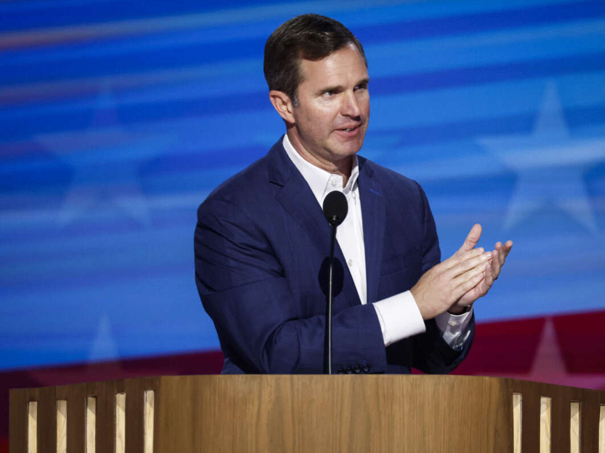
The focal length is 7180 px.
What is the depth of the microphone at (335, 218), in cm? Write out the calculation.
Edges: (330, 191), (330, 374)
Actual size across the view ≈ 26.3 cm
Apparent size = 374 − 191 = 183 px
Depth = focal length × actual size ÷ apparent size = 7180 × 26.3 ÷ 183 = 1031.9 cm
